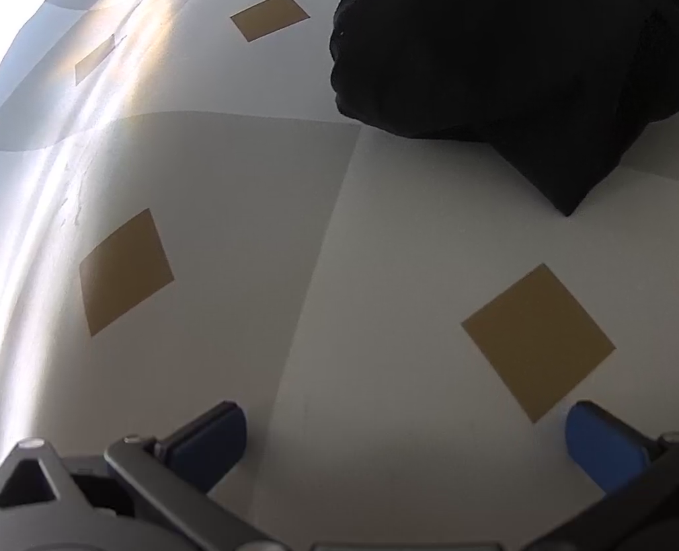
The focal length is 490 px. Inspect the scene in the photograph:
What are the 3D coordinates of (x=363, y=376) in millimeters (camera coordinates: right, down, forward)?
(8, 33, 160)

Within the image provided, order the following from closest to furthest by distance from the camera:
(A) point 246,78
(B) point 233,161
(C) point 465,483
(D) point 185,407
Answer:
(C) point 465,483, (D) point 185,407, (B) point 233,161, (A) point 246,78

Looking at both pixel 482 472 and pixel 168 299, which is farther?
pixel 168 299

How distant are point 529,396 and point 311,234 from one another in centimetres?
10.2

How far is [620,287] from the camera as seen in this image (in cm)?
16.6

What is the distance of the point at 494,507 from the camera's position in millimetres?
132

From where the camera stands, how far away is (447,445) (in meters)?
0.145

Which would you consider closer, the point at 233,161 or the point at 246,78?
the point at 233,161

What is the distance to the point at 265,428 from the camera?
0.155 meters

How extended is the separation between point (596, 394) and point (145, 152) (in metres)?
0.231

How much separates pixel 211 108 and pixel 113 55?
0.530 ft

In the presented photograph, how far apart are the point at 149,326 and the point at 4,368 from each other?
0.103m

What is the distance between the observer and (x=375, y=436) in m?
0.149

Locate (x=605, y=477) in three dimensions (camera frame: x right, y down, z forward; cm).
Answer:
(6.7, 5.2, 10.5)

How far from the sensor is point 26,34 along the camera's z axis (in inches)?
15.08

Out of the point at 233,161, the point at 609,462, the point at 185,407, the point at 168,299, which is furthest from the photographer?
the point at 233,161

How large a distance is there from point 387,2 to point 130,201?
145 millimetres

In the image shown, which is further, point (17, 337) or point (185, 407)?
point (17, 337)

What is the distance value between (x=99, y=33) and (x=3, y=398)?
326 mm

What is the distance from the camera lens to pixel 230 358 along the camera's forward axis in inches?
6.70

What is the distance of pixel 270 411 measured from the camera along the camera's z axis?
6.23 inches

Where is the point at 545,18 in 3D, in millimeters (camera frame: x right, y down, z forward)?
(72, -96, 152)

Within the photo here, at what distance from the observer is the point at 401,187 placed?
0.660 feet
